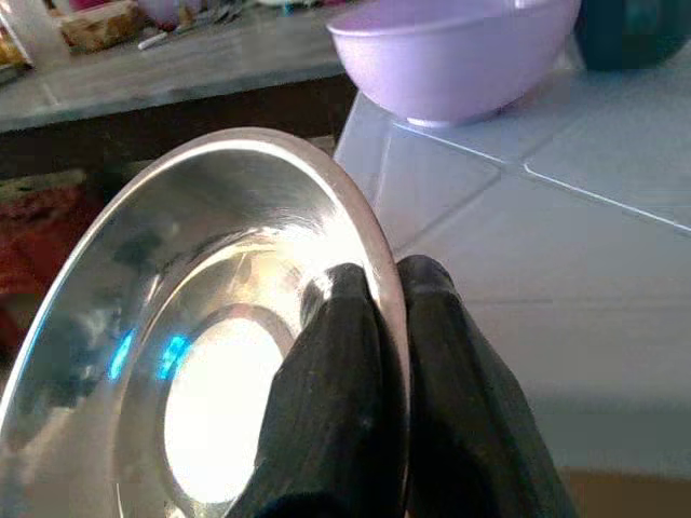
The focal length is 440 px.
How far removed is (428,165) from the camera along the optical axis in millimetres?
227

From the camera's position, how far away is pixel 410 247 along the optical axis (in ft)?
0.596

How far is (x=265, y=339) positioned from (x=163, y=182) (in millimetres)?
61

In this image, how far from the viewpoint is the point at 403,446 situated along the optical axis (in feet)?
0.215

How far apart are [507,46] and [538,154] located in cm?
5.3

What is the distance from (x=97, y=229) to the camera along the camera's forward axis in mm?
156

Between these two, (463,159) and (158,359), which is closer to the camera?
(158,359)

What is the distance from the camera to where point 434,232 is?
186 millimetres

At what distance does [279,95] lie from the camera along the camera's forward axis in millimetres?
490

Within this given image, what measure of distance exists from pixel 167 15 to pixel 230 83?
21.59 inches

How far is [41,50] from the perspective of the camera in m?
0.829

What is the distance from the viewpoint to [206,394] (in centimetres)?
14.6

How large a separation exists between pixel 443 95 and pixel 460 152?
31 mm

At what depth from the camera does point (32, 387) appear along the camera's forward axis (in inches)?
5.91

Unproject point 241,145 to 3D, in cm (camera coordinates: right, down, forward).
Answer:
(-2.8, -3.0, 11.8)

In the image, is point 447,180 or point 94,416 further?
point 447,180

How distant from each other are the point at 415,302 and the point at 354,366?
0.017 metres

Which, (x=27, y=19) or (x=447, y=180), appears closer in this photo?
(x=447, y=180)

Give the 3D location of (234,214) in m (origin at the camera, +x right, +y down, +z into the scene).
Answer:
(-0.037, -0.014, 0.148)

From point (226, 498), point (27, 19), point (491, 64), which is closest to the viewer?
point (226, 498)

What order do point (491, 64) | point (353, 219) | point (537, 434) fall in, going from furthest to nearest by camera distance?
point (491, 64) > point (353, 219) > point (537, 434)

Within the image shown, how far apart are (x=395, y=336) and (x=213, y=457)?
9.6 cm

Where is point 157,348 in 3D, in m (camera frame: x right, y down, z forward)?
(-0.070, 0.035, 0.162)
